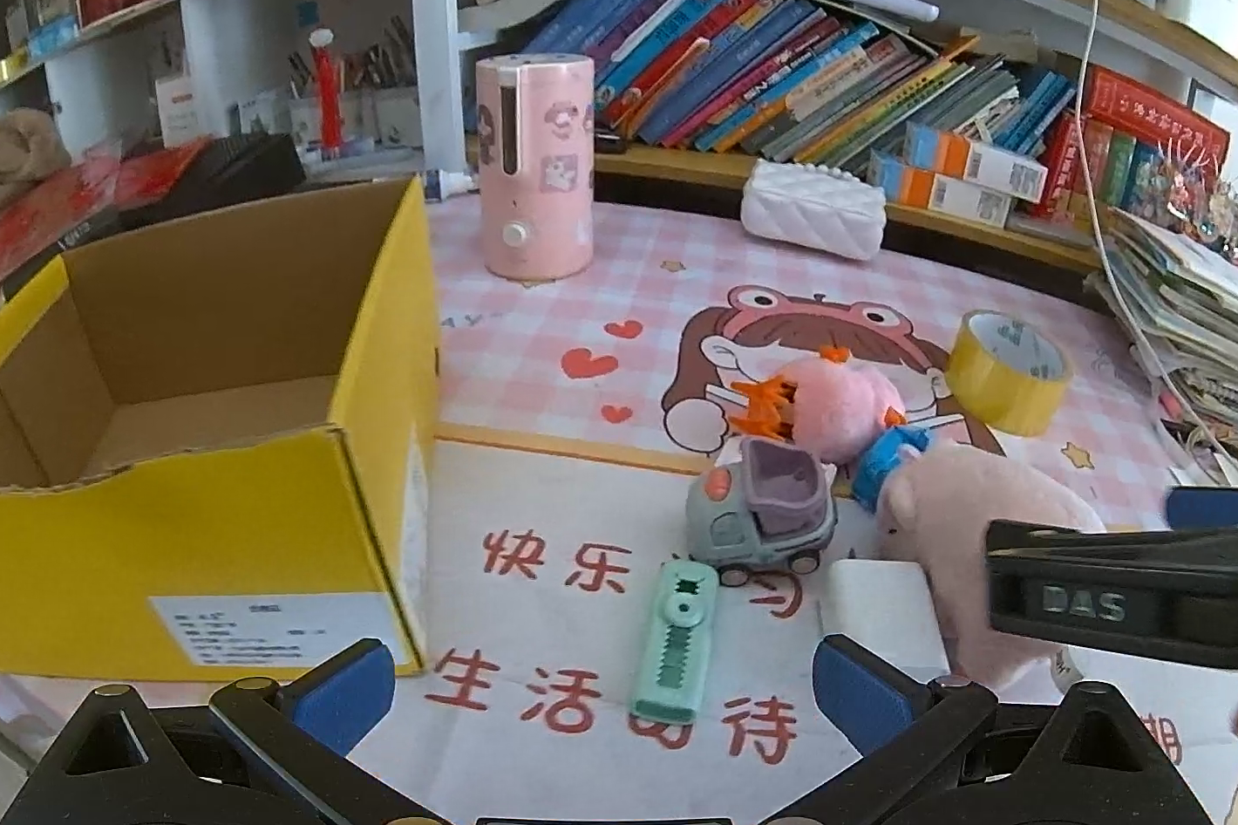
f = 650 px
Question: How long would a straight line from the mint-green stapler-like toy near (675, 639) to the round pink plush near (840, 408) be?
A. 87 millimetres
B. 134 millimetres
Answer: B. 134 millimetres

Question: How long would a straight line from the grey-and-purple toy truck near (766, 517) to the yellow tape roll near (1010, 373) be?
A. 302 millimetres
B. 213 millimetres
Answer: B. 213 millimetres

Question: What gripper opening do I need for the mint-green stapler-like toy?
A. 24 millimetres
B. 12 millimetres
C. 49 millimetres
Answer: A. 24 millimetres

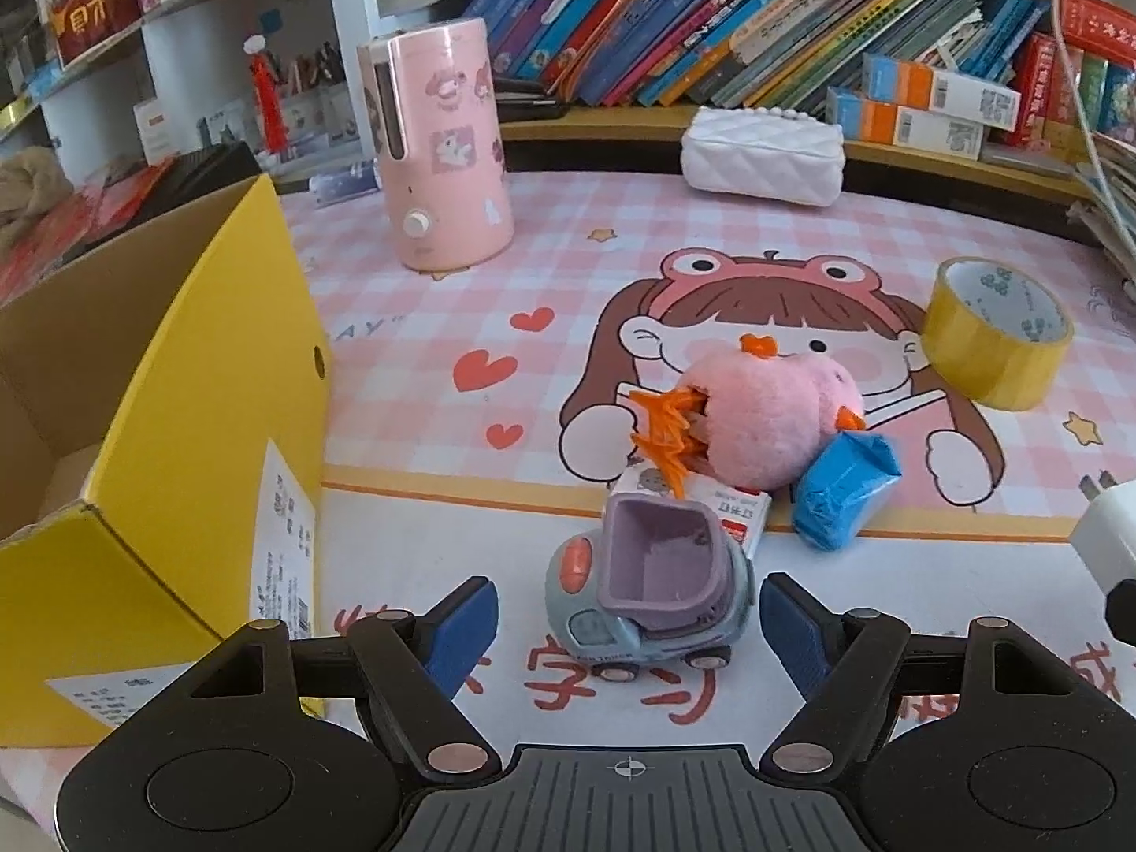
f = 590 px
Question: How long would a straight line from the yellow cardboard box near (229, 404) to the small blue-grey toy truck near (649, 594) be?
A. 17 millimetres
B. 144 millimetres
C. 70 millimetres
D. 34 millimetres
Answer: B. 144 millimetres

Question: How long would a straight line from the blue packet near (843, 488) to the pink plush chick near (768, 417) be?
A. 17 millimetres
B. 35 millimetres
Answer: B. 35 millimetres

